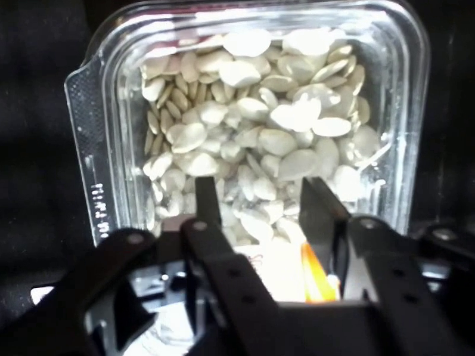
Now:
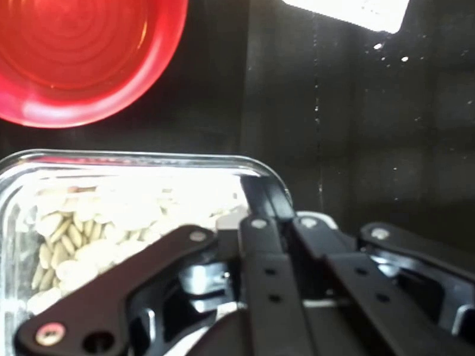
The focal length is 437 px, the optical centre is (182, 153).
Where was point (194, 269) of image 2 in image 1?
moved
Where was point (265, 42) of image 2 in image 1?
out of view
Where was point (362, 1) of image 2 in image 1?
out of view
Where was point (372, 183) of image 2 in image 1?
out of view
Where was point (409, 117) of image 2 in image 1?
out of view
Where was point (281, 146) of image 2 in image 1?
out of view
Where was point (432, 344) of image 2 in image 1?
on the gripper
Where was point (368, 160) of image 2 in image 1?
out of view
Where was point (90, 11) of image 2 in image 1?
out of view
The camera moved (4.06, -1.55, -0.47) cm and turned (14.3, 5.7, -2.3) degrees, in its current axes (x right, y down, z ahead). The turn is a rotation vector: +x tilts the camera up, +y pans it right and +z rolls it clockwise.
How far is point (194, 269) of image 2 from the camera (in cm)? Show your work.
Same point in image 1: it moved, so can't triangulate
Estimated depth ≈ 11.4 cm
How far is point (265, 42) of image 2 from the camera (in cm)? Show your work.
Same point in image 1: out of view, so can't triangulate
Estimated depth ≈ 25.3 cm
